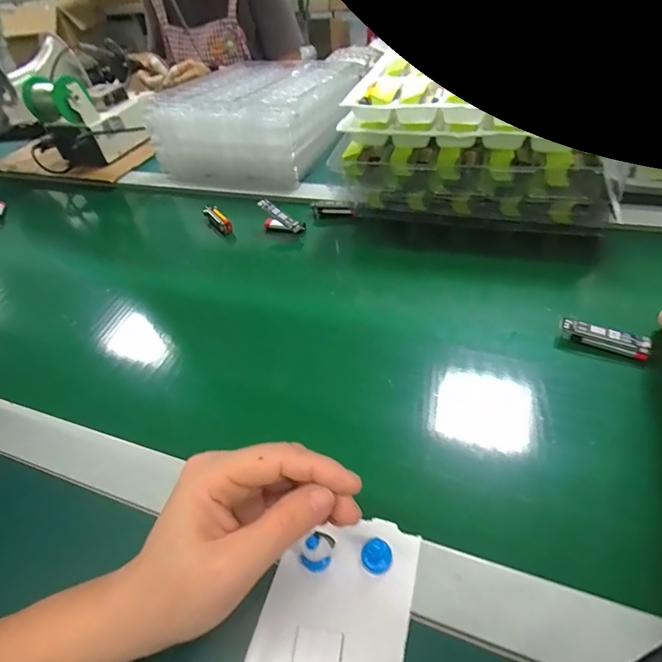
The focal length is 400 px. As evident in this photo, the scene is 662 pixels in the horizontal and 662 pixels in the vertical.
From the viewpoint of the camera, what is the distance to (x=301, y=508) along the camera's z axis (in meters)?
0.18

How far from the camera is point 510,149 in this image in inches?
17.27

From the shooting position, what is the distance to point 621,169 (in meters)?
0.51

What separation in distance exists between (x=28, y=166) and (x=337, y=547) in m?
1.06

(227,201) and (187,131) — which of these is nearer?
(187,131)

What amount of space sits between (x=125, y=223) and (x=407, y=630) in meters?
0.83

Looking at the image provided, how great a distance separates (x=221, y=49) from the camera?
1017 millimetres

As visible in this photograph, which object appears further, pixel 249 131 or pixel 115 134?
pixel 115 134

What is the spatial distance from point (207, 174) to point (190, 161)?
0.03 m

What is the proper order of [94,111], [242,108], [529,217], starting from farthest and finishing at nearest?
1. [94,111]
2. [242,108]
3. [529,217]

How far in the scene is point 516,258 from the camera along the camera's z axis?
546mm

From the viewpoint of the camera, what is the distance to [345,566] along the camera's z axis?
0.810ft

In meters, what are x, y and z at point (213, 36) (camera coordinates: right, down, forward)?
(-0.293, -0.734, 1.007)

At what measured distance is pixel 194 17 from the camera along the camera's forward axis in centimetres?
104.4

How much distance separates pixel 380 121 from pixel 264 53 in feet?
2.60

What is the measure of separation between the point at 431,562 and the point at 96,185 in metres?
0.84

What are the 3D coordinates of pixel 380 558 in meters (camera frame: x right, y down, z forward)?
(0.029, 0.133, 0.237)

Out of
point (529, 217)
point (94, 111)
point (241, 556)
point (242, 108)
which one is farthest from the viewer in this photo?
point (94, 111)

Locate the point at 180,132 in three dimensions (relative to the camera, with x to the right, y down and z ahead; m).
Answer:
(-0.229, -0.302, 0.615)

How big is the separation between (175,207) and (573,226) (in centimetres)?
64.9

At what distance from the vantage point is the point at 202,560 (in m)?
0.17

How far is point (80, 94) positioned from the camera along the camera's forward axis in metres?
0.65

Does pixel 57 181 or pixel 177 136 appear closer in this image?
pixel 177 136
